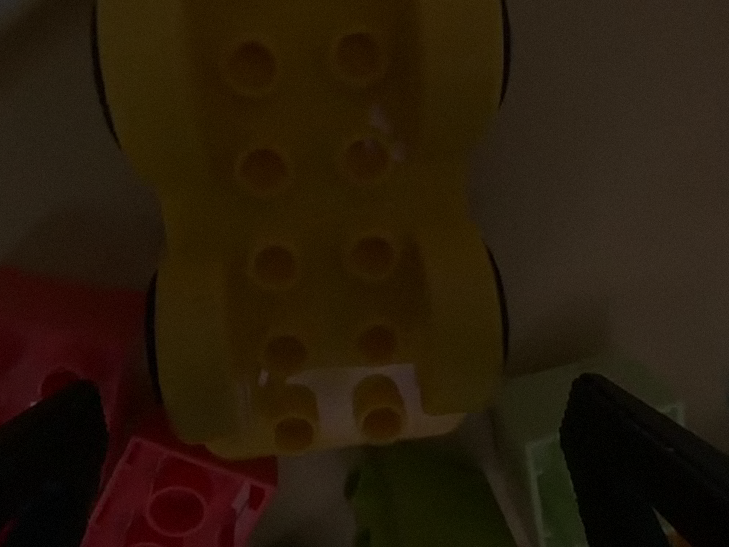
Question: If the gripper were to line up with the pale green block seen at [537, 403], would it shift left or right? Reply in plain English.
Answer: From what I can see, right.

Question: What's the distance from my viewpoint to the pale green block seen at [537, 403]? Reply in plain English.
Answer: The depth is 12.0 centimeters.

